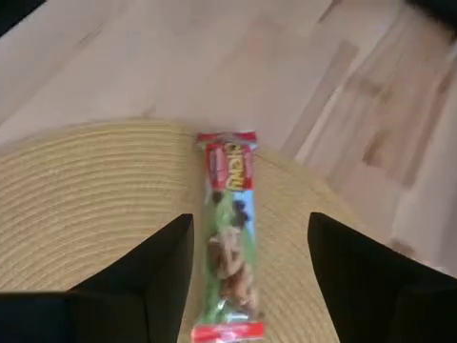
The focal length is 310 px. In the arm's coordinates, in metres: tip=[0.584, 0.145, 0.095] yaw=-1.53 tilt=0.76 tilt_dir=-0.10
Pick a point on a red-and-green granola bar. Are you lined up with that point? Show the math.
Red-and-green granola bar: pixel (228, 250)
Going straight down, the gripper lands at: (221, 254)
Offset right in the picture ≈ 0.005 m
Offset up in the picture ≈ 0.003 m
Picture right, in the arm's axes = (cos(yaw), sin(yaw)) = (cos(-1.53), sin(-1.53)) = (0.041, -0.999)
Picture up, in the arm's axes = (-sin(yaw), cos(yaw)) = (0.999, 0.041)
Move = offset right × picture right + offset up × picture up = 0.005 × (0.041, -0.999) + 0.003 × (0.999, 0.041) = (0.003, -0.005) m
Target = tip + move = (0.584, 0.145) + (0.003, -0.005) = (0.587, 0.140) m
Distance to move = √(0.003² + (-0.005)²) = 0.006 m
Lined up (within 0.02 m)? 0.006 < 0.02, so yes
